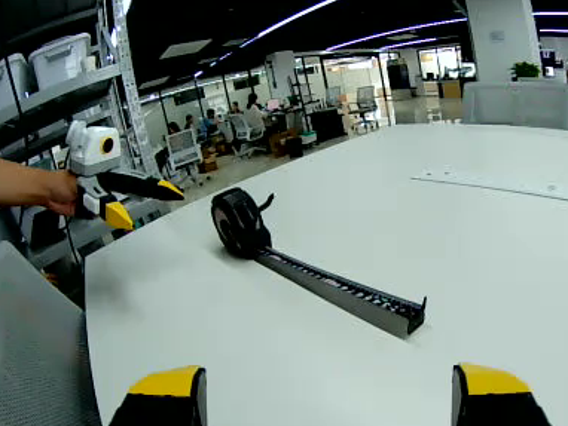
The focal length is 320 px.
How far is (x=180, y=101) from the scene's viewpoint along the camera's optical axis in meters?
5.557

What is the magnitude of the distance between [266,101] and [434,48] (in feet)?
10.627

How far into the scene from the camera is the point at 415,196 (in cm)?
45.8

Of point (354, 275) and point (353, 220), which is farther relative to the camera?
point (353, 220)

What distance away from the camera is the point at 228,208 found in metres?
0.404

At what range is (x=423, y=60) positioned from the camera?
4808 mm

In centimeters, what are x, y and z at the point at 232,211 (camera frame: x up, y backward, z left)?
(0.2, -40.1, 6.6)

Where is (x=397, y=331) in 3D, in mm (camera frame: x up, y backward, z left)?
(-92, -217, -85)

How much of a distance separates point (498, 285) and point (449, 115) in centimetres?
547.8

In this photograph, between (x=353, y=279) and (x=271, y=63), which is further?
(x=271, y=63)

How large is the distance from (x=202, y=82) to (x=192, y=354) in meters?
6.081

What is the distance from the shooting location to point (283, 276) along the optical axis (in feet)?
1.136

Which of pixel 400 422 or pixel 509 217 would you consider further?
pixel 509 217

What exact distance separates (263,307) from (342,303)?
0.081 metres

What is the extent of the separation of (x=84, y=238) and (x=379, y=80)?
5293mm

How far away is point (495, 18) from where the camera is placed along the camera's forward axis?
3.410 metres

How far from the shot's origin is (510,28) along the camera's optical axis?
330.5cm

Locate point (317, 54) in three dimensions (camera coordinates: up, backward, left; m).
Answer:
(2.930, -5.249, -0.530)

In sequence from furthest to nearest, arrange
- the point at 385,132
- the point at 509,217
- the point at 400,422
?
the point at 385,132 → the point at 509,217 → the point at 400,422

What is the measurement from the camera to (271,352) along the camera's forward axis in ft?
0.787

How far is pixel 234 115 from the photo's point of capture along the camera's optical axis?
16.942 ft

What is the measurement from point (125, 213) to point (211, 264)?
0.137 metres

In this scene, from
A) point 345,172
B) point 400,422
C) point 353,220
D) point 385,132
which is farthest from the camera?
point 385,132
